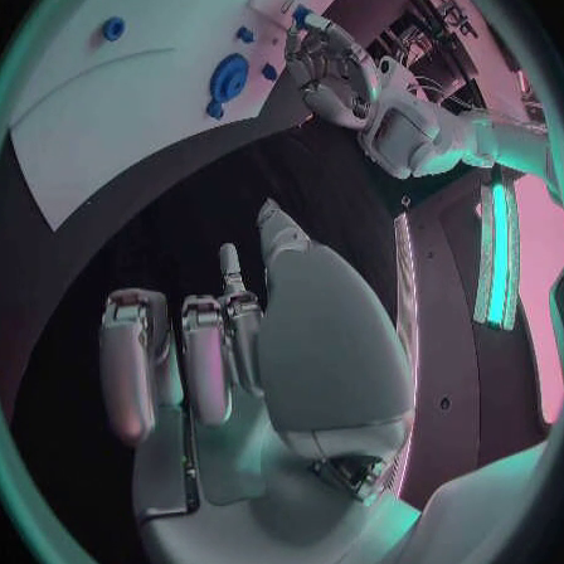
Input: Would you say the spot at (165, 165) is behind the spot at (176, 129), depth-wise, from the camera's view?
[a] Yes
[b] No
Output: [a] Yes
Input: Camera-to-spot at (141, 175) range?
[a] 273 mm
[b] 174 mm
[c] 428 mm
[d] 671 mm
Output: [b] 174 mm
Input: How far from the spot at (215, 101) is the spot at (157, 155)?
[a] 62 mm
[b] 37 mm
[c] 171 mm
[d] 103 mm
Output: [d] 103 mm
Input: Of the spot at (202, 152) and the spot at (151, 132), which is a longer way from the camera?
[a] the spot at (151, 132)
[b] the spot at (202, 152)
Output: [b] the spot at (202, 152)
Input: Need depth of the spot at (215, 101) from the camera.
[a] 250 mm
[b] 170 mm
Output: [b] 170 mm
